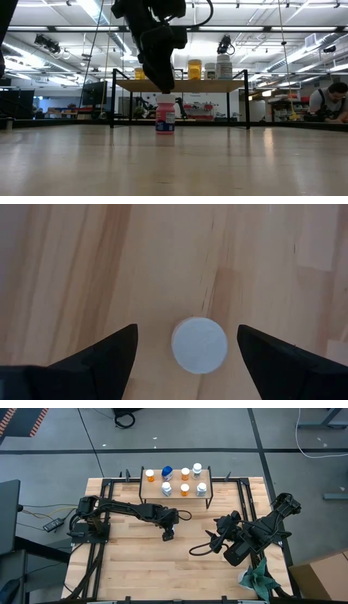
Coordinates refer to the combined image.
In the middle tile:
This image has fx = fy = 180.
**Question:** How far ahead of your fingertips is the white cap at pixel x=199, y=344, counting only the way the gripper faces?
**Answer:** 0.6 centimeters

